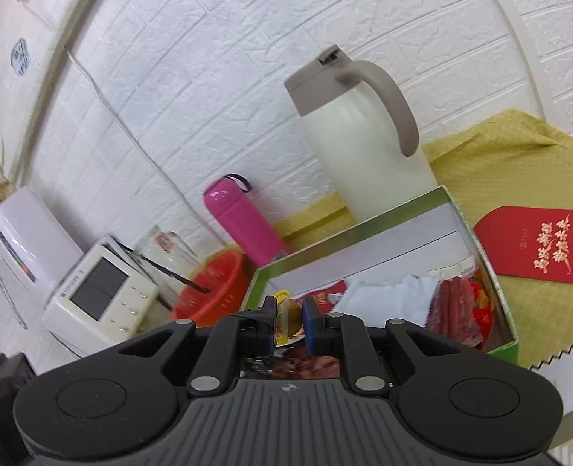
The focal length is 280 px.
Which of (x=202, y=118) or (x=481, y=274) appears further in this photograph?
(x=202, y=118)

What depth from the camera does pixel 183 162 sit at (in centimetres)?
48.3

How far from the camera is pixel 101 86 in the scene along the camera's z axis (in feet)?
1.350

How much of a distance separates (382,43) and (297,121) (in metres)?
0.176

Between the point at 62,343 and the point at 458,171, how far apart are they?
117.5 centimetres

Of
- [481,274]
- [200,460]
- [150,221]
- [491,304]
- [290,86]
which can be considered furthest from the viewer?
[150,221]

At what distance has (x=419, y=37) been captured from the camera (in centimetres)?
28.8

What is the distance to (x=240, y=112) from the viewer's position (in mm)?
411

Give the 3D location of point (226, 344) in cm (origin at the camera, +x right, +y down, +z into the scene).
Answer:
(-1.7, 3.1, 7.3)

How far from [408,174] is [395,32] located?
211 mm

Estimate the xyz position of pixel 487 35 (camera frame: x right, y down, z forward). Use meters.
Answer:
(0.291, -0.288, 0.250)

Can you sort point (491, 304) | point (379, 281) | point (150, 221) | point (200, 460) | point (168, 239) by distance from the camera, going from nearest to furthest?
1. point (200, 460)
2. point (491, 304)
3. point (379, 281)
4. point (168, 239)
5. point (150, 221)

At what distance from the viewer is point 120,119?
1.478 ft

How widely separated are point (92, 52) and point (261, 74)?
1.216 ft

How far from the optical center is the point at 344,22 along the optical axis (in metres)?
0.302

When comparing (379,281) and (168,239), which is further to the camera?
(168,239)

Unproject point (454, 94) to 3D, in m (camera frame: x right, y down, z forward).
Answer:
(0.245, -0.203, 0.322)

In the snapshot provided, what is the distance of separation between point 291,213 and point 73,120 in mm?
544

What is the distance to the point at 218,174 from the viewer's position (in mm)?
484

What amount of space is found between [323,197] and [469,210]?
0.788 feet

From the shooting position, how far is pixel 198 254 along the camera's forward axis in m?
0.608

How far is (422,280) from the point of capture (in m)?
0.207

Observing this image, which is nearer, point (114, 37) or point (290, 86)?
point (290, 86)
